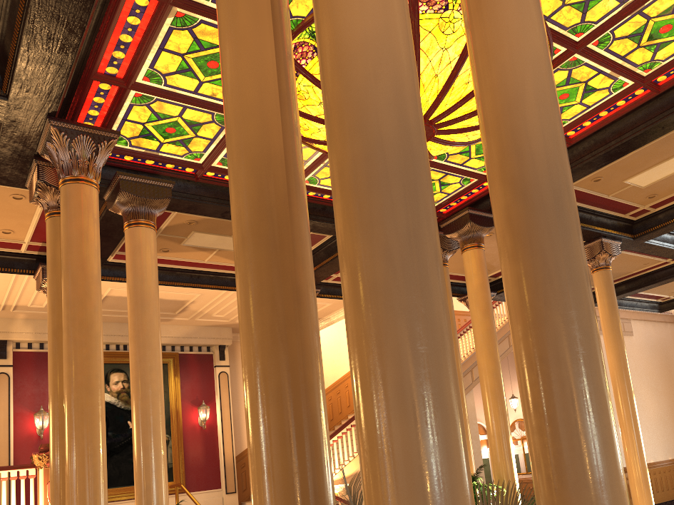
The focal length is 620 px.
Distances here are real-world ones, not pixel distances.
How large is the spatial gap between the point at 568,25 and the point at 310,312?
4.95 meters

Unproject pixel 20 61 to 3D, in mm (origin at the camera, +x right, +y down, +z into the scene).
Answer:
(-2649, -1550, 5752)

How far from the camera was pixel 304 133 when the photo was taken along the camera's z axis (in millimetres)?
7182

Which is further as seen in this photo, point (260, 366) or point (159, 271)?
point (159, 271)

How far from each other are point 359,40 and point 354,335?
100cm

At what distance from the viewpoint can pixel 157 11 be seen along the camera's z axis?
5.72 m

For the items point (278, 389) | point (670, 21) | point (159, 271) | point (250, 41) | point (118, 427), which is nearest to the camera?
point (278, 389)

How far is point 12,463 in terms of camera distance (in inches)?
507

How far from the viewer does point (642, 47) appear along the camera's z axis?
22.1 feet

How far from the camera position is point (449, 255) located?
10315 mm

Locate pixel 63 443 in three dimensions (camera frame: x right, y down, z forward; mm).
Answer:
(-2766, 1942, 6317)

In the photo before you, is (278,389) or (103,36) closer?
(278,389)

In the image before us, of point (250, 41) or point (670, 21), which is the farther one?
point (670, 21)

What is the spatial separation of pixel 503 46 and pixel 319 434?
1811 millimetres

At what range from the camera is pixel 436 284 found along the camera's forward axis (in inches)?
78.0

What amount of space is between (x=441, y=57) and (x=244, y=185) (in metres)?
3.68

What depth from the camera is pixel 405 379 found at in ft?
5.99

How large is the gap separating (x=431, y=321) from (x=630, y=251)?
12928 mm

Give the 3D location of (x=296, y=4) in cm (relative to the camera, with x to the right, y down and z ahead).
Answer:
(-36, -209, 581)

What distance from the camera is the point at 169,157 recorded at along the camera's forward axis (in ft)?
26.1

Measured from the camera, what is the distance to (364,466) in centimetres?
185

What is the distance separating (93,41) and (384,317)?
16.7 feet

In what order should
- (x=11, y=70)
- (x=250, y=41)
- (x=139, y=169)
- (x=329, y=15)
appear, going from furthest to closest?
(x=139, y=169), (x=11, y=70), (x=250, y=41), (x=329, y=15)
